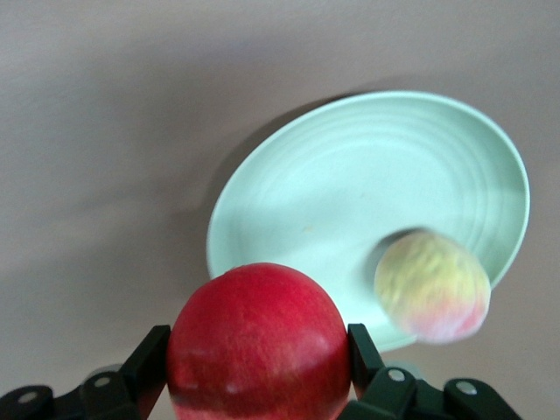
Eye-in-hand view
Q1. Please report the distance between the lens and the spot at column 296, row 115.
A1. 21.6 centimetres

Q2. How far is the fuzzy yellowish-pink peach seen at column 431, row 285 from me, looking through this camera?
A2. 22.7 centimetres

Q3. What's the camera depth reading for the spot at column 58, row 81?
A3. 19.6 centimetres

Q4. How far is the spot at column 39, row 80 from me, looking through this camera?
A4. 19.5 centimetres

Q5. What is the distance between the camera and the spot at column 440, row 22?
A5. 19.2 centimetres

